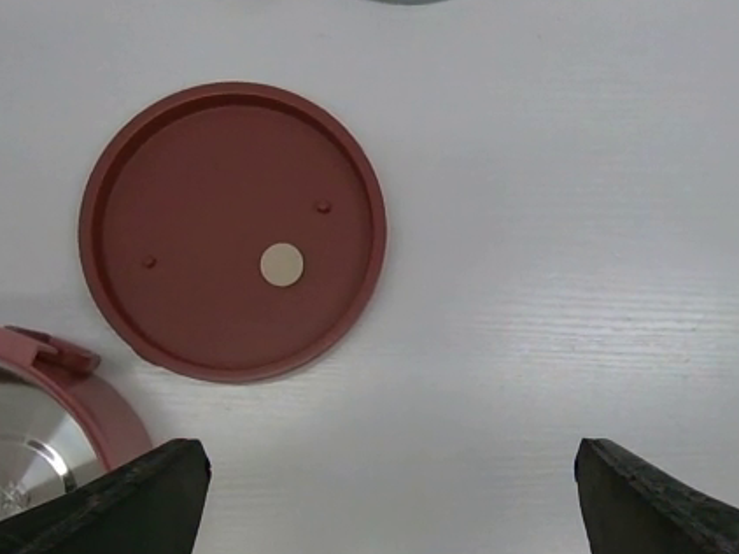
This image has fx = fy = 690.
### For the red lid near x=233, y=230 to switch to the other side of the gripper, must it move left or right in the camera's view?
right

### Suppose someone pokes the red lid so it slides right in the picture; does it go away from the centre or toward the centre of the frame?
toward the centre

